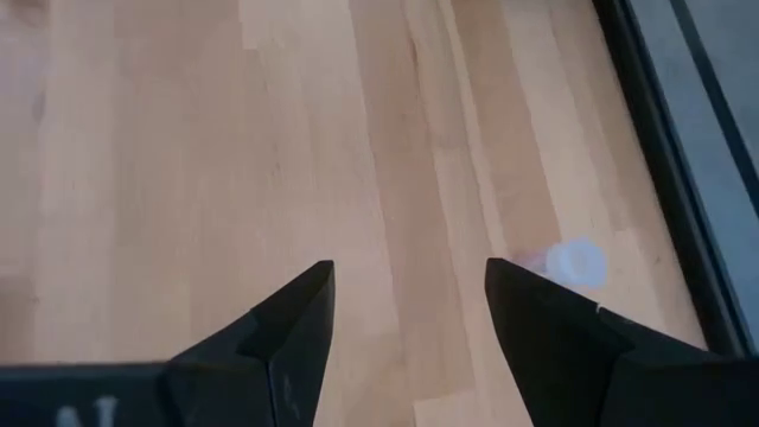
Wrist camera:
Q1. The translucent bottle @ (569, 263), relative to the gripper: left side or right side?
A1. Right

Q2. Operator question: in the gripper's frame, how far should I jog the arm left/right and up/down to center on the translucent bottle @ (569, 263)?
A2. 110 millimetres to the right / 59 millimetres down

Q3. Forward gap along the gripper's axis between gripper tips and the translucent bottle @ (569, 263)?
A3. 120 millimetres

